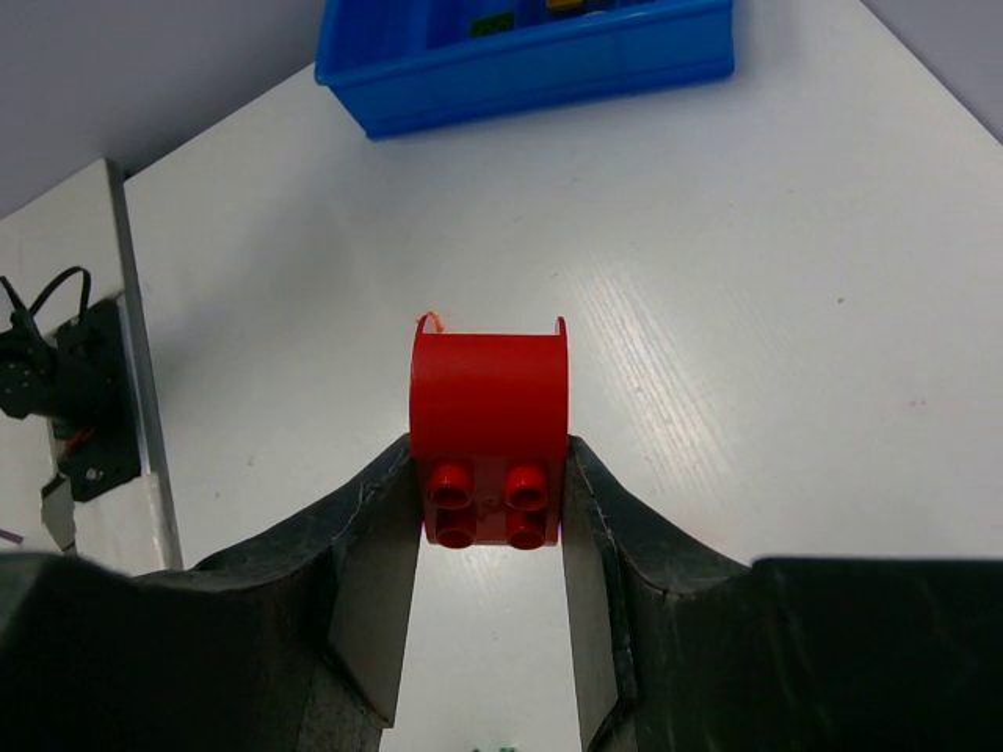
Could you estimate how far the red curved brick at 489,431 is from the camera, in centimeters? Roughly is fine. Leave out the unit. 12
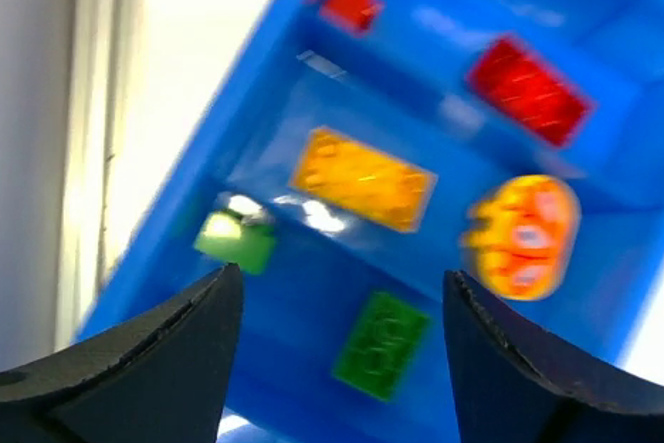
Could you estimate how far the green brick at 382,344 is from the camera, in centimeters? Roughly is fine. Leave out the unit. 28
